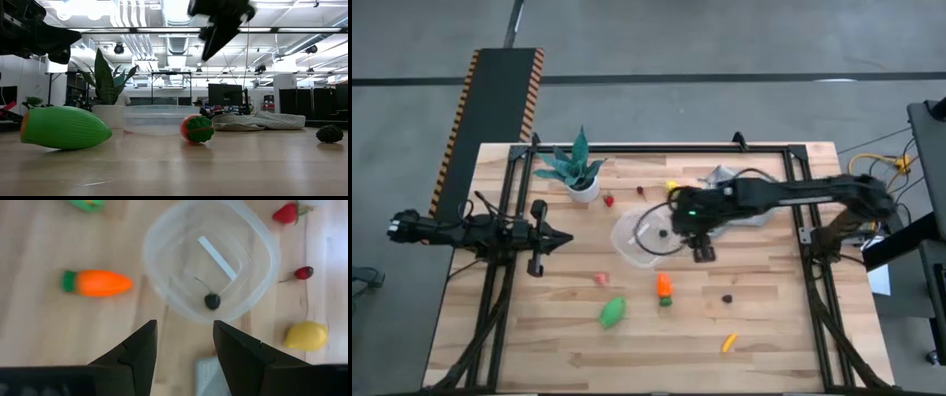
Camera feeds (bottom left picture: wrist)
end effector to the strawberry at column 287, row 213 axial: 223 millimeters.
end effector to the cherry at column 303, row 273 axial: 184 millimeters.
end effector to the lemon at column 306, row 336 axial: 127 millimeters.
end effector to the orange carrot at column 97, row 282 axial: 128 millimeters.
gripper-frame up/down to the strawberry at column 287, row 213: 83 millimeters up.
